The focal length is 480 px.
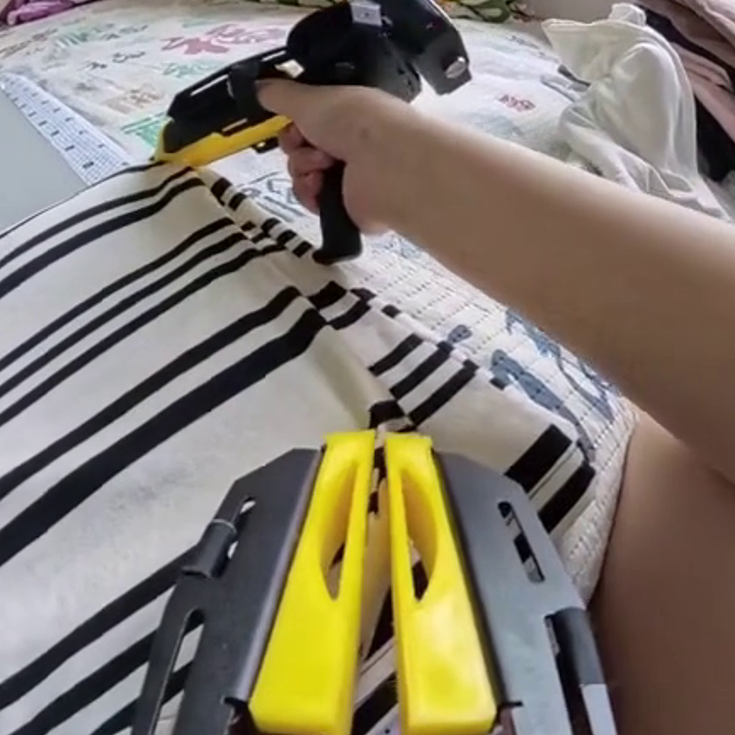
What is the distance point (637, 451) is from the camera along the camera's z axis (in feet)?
0.831

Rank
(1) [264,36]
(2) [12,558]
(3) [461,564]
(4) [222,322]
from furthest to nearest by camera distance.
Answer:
1. (1) [264,36]
2. (4) [222,322]
3. (2) [12,558]
4. (3) [461,564]

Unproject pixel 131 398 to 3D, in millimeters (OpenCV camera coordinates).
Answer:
(-114, 13, 214)

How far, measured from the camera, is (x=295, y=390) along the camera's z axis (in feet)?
0.726

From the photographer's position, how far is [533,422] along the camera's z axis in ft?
0.797

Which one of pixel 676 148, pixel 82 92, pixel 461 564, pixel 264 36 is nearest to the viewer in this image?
pixel 461 564

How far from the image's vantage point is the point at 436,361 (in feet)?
0.876

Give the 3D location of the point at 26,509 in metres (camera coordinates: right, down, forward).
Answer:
(-0.154, 0.059, 0.175)

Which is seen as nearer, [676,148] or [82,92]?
[676,148]

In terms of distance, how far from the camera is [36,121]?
1.700 feet

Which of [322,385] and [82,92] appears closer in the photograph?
[322,385]

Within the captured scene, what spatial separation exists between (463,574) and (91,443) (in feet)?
0.618

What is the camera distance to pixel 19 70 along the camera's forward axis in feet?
2.547

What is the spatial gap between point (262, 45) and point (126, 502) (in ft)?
2.802

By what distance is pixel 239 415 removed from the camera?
211 mm

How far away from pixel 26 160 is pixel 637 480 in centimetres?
64.3

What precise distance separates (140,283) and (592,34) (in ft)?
2.053

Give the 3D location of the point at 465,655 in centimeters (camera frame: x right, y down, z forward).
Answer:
(1.5, 4.4, 6.3)

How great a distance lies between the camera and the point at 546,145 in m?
0.538

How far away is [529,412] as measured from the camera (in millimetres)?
248

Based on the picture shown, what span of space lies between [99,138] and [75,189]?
128mm

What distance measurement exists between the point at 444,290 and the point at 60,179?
38.6 centimetres
